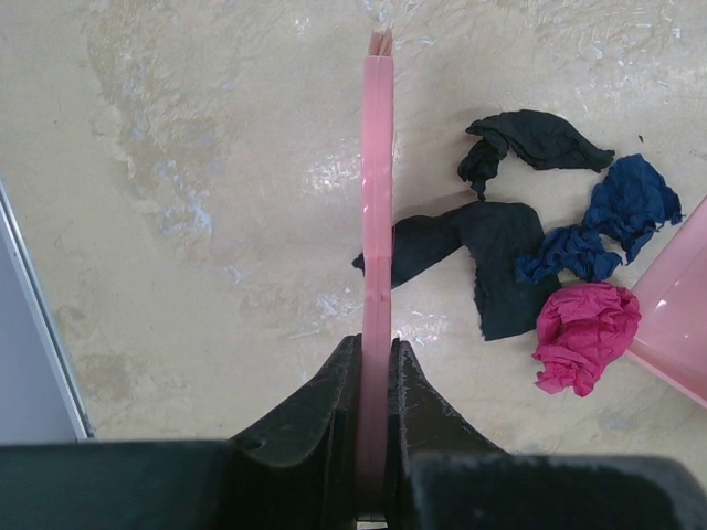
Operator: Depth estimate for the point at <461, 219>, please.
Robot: Roughly 27.2cm.
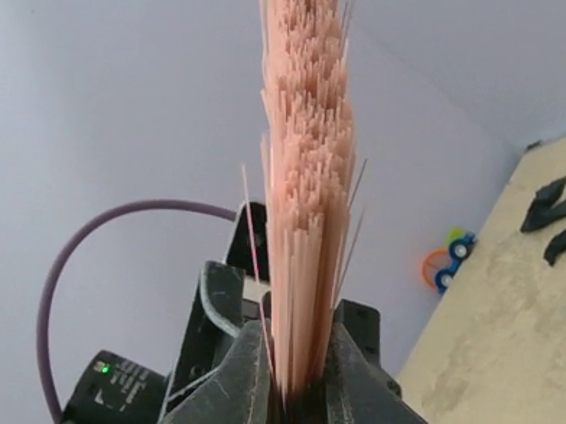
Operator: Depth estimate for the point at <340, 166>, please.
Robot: Roughly 9.6cm.
